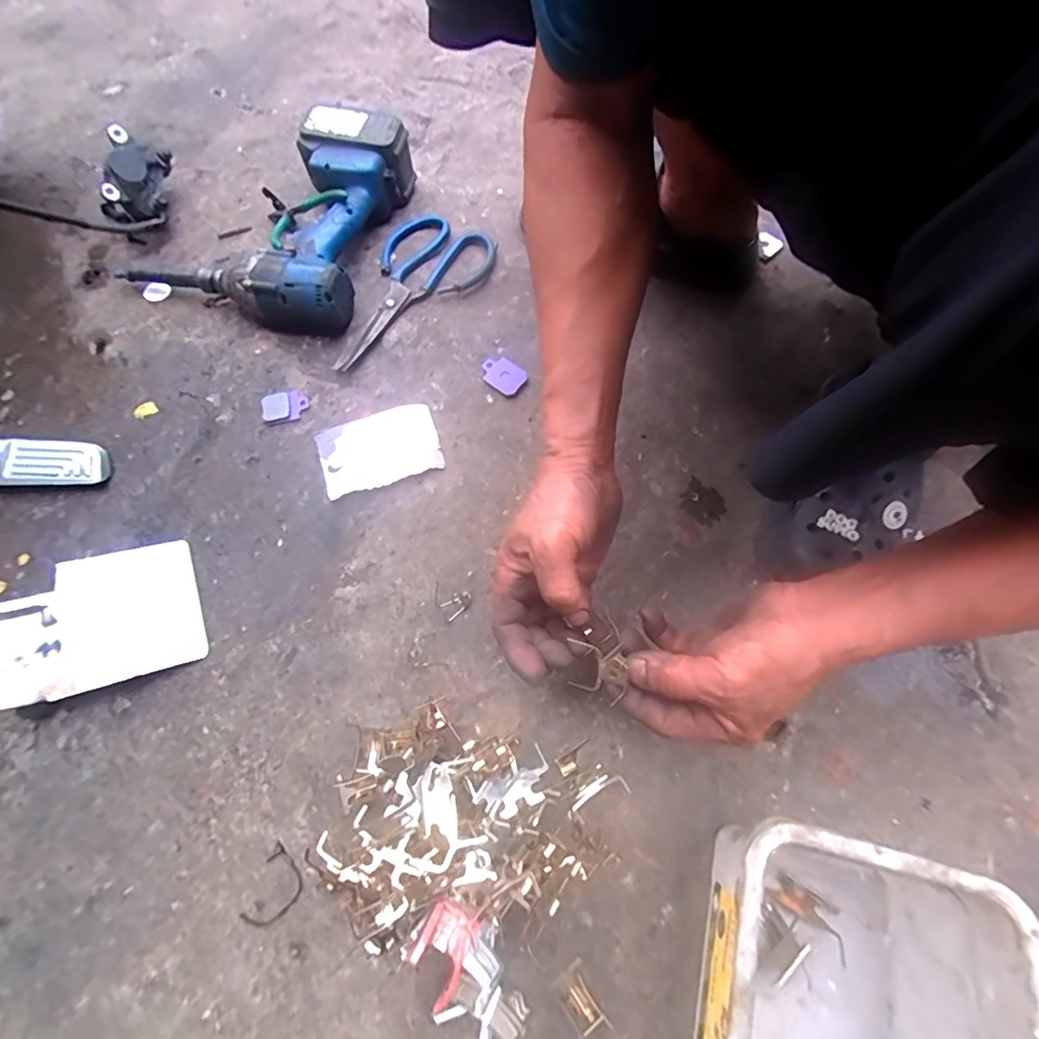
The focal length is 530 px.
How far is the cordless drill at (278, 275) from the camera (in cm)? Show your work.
Opposite edges: (119, 277), (405, 128)
Physical size: about 34.0 cm
Size in pixels = sqrt((405 - 119)^2 + (277 - 128)^2) = 322 px
Depth = focal length * physical size / size in pixels = 530 * 34.0 / 322 = 56.0 cm
